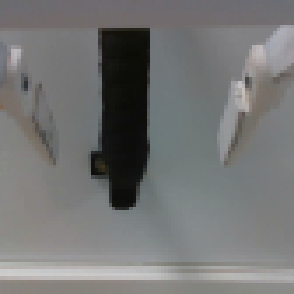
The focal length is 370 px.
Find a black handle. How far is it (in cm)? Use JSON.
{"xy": [124, 110], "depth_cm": 21.4}
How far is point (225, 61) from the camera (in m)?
0.282
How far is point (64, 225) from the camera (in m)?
0.323
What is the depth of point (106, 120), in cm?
21.7
